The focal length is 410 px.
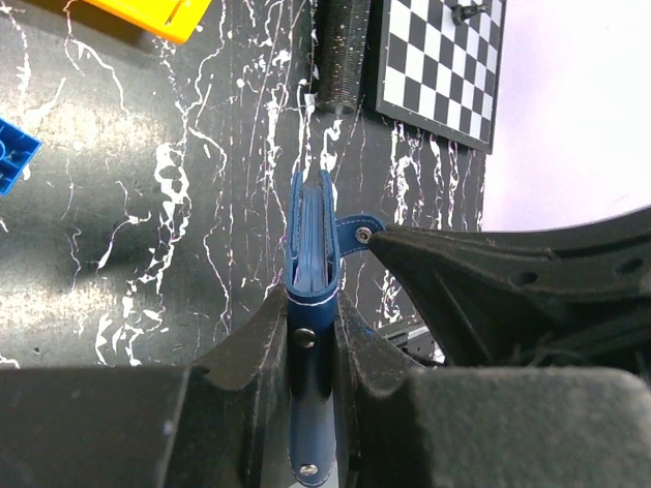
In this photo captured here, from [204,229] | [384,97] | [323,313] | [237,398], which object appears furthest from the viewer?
[384,97]

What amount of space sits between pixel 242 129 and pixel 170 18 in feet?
0.341

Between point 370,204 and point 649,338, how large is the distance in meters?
0.362

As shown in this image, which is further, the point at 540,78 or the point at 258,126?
the point at 540,78

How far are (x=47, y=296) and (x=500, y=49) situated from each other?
0.690 meters

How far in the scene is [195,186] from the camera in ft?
1.015

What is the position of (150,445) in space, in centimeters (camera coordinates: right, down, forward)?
(-1.3, 1.5, 2.9)

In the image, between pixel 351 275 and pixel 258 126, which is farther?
pixel 351 275

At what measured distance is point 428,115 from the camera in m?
0.508

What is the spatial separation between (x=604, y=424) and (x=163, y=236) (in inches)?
11.79

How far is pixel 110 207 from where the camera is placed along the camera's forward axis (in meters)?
0.266

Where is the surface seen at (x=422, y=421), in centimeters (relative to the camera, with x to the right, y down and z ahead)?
(0.8, 1.5, 3.4)

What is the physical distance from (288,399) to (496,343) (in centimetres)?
10.7

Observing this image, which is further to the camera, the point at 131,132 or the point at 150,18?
the point at 131,132

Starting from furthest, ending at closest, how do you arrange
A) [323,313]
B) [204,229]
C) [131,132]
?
1. [204,229]
2. [131,132]
3. [323,313]

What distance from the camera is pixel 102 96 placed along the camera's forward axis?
0.838 ft

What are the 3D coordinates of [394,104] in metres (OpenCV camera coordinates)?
(0.077, -0.155, 0.453)

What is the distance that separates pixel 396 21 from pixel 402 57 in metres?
0.037

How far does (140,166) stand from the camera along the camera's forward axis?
0.278 meters

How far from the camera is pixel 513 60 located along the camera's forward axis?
2.212 ft

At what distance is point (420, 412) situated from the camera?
0.115ft

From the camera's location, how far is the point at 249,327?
0.101 metres

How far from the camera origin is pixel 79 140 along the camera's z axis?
0.248 m
